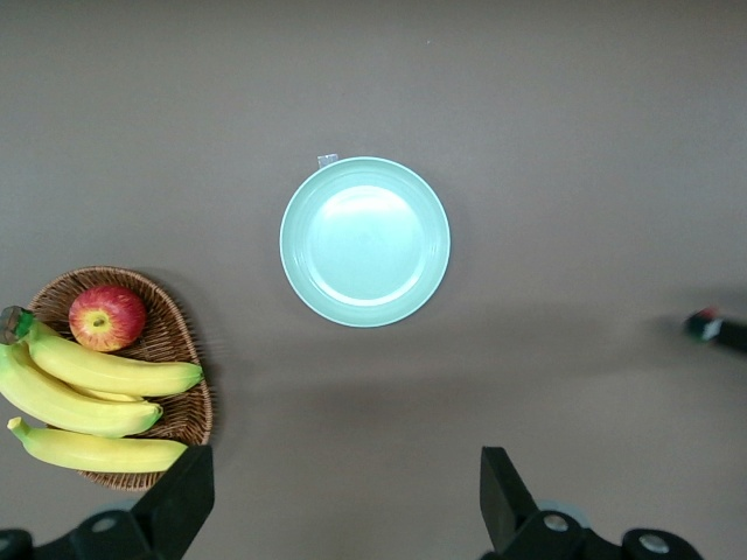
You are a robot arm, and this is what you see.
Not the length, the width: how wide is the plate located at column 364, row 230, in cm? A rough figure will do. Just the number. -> 20
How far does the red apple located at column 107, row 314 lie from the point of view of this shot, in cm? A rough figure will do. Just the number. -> 50
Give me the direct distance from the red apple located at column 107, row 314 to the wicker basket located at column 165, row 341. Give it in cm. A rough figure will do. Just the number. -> 8
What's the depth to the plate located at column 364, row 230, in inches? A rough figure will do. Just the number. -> 21
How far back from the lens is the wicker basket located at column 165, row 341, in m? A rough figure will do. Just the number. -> 0.55
